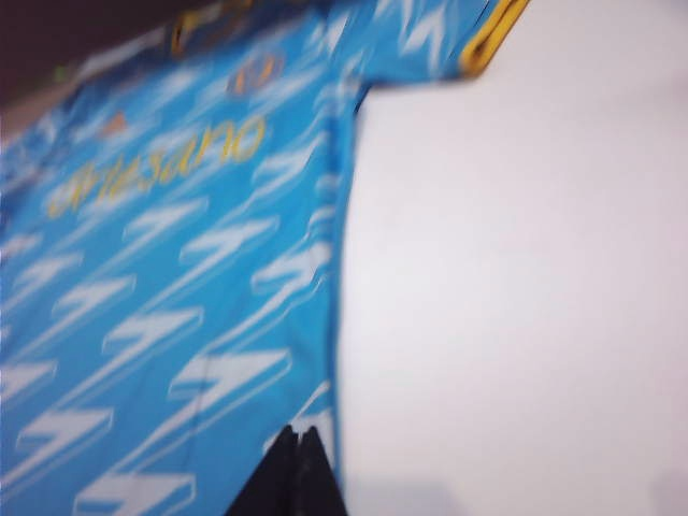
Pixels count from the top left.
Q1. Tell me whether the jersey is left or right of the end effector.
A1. Left.

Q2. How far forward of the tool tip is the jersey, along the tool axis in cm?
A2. 34.9 centimeters.

